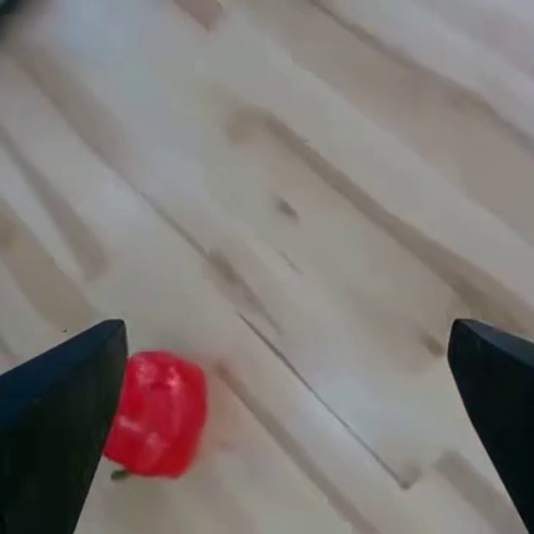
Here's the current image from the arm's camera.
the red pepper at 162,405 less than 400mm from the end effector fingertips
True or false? true
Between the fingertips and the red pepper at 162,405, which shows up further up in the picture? the fingertips
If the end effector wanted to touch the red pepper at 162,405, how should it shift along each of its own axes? left by 71mm / down by 140mm / forward by 167mm
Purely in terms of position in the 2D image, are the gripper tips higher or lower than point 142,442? higher
